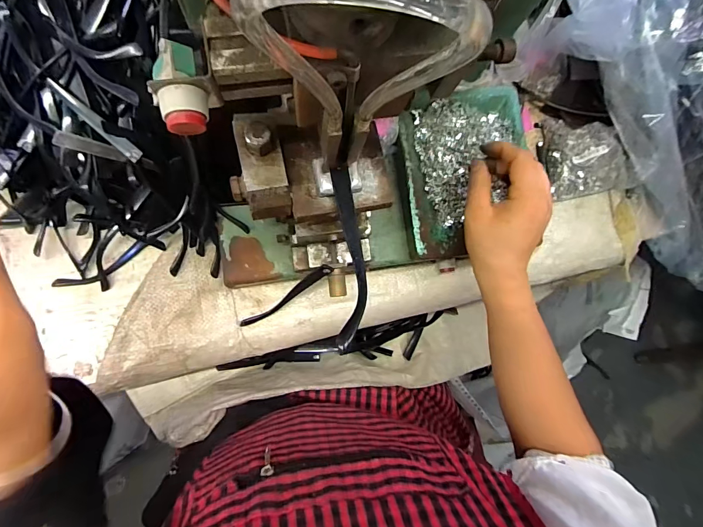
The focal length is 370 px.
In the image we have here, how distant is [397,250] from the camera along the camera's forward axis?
454 mm

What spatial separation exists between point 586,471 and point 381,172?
0.316 metres

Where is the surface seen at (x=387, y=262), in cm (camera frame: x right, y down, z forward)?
(4.4, -0.2, 45.2)

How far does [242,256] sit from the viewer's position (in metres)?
0.435

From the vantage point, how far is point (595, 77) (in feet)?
1.936

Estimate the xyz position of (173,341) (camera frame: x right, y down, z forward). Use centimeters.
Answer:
(-20.5, 9.0, 43.4)

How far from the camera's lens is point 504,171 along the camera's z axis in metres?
0.381

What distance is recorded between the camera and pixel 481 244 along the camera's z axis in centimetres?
36.7

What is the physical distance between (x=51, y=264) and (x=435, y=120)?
50.7 cm

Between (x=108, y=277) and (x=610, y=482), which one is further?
(x=108, y=277)

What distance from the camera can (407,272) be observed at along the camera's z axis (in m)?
0.502

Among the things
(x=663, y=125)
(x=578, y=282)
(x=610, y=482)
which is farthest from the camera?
(x=578, y=282)

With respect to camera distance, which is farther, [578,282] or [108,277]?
[578,282]

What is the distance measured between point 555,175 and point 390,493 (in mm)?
523

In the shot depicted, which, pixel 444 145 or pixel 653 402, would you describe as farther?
pixel 653 402

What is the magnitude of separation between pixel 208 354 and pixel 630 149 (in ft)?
2.246

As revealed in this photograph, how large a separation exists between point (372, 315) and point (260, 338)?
14.6cm

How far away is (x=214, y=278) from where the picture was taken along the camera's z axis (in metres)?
0.464

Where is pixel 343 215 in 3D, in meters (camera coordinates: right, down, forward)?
(-0.006, -0.035, 0.274)

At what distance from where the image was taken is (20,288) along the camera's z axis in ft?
1.497

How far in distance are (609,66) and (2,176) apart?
0.813m

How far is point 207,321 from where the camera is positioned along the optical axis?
1.482ft

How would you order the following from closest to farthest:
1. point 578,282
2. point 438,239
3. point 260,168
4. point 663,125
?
point 260,168 → point 438,239 → point 663,125 → point 578,282
